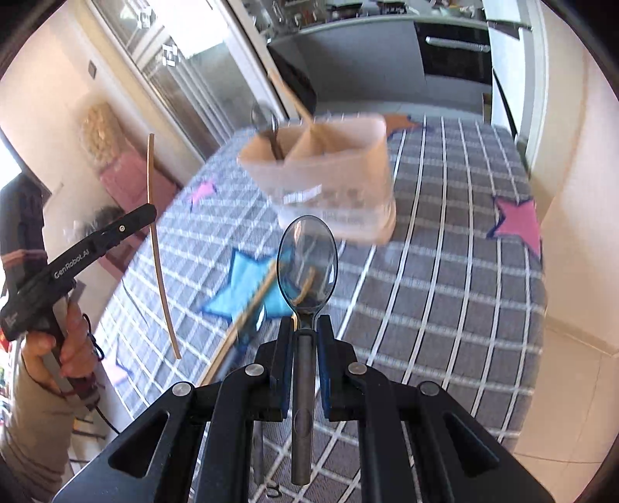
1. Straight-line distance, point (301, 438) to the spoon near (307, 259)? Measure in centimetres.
9 centimetres.
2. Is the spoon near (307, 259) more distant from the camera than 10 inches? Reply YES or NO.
NO.
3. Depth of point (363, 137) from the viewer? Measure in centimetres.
22 centimetres.
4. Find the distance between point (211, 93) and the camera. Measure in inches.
26 inches.
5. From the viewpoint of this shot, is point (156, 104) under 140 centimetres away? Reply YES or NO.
YES.
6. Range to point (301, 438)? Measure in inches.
3 inches.
